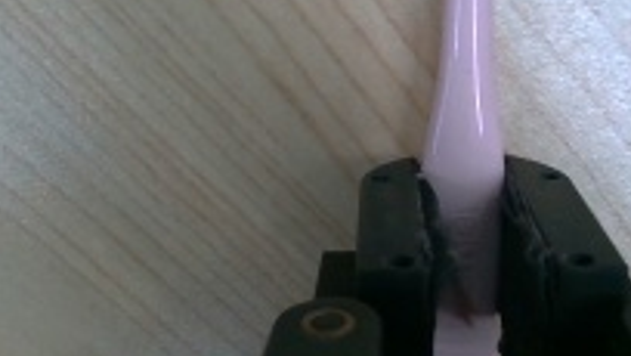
Operator: What distance is the pink toothbrush at (465, 100) from the camera at?
Robot: That's 4 inches.
Operator: Give me the range from the camera to the spot at pixel (419, 159).
Robot: About 4 inches.
Operator: What distance is the spot at pixel (419, 165) from the camera at?
Robot: 4 inches.
Operator: How long would a straight line from the spot at pixel (221, 13) to the spot at pixel (403, 295) be?
Robot: It's about 2 inches.
Operator: the spot at pixel (403, 295) vs the spot at pixel (91, 69), which is further away
Robot: That's the spot at pixel (91, 69).
Operator: How far is the spot at pixel (487, 280) away from the spot at pixel (91, 69)?
Robot: Around 3 inches, point to point.
